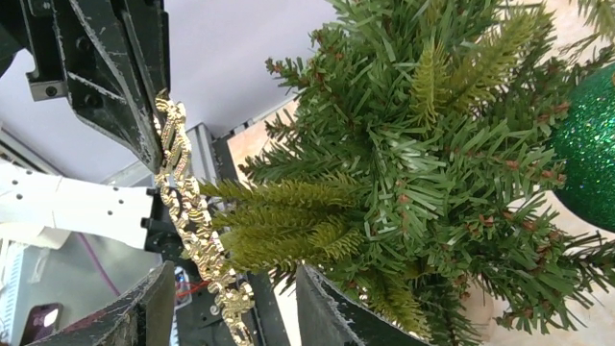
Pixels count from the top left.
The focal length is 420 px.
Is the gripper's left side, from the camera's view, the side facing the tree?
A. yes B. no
B

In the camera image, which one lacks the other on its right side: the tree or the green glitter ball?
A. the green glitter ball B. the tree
A

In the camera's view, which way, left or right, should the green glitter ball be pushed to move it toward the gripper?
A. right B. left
B

